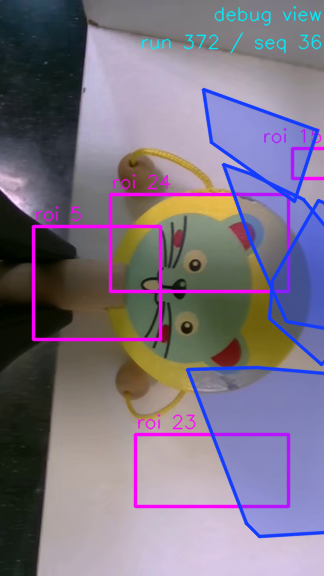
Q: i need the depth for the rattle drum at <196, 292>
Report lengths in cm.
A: 7 cm.
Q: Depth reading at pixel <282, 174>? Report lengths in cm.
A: 11 cm.
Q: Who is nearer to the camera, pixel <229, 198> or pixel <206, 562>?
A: Pixel <229, 198>.
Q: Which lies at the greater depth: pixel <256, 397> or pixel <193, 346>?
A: Pixel <256, 397>.
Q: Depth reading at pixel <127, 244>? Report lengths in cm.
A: 8 cm.
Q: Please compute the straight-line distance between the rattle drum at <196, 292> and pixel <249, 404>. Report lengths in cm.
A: 6 cm.
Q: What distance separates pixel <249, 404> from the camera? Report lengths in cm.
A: 11 cm.
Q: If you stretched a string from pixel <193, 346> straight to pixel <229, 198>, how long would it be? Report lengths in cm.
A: 4 cm.
